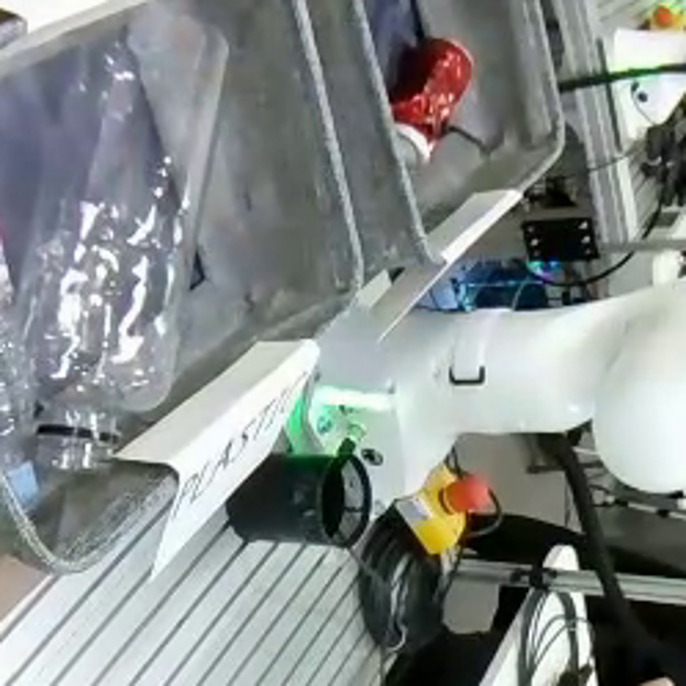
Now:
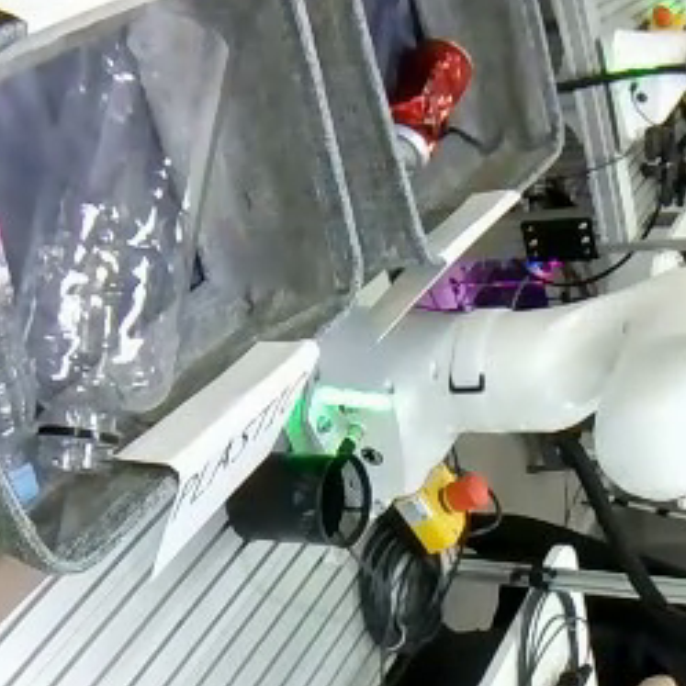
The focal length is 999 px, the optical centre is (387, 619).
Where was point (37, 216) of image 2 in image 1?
[36, 214]
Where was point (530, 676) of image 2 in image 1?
[530, 677]
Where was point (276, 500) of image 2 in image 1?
[276, 500]
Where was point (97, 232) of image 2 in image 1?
[97, 231]
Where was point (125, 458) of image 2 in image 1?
[124, 458]
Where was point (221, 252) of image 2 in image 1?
[221, 251]
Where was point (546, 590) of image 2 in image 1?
[546, 591]
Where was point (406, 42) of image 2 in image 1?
[407, 41]
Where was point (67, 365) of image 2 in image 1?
[67, 363]
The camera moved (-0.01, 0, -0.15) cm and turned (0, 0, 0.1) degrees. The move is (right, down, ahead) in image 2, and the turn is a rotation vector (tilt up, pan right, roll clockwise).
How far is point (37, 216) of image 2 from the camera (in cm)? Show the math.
Match in image 1: (36, 214)
Lens distortion: too large to triangulate
Depth ~ 48.6 cm
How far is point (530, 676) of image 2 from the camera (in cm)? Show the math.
Match in image 1: (530, 677)
Lens distortion: small
With the camera's turn undone = (530, 677) rotated by (0, 0, -0.1) degrees = (530, 677)
Shift in y = 677 - 676 = 1 px, too small to triangulate
Depth ~ 143.2 cm
